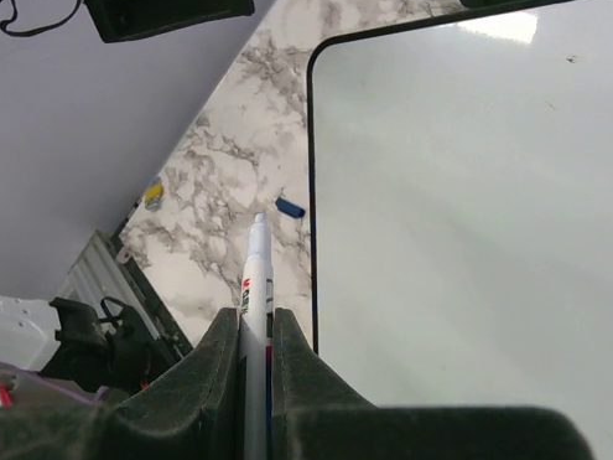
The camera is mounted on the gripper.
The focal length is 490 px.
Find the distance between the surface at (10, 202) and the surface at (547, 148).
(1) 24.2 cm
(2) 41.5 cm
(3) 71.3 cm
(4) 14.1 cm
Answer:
(3)
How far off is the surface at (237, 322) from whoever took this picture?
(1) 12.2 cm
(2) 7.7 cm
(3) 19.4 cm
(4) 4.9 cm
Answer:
(1)
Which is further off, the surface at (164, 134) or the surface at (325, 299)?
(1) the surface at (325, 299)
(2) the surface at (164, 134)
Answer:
(2)
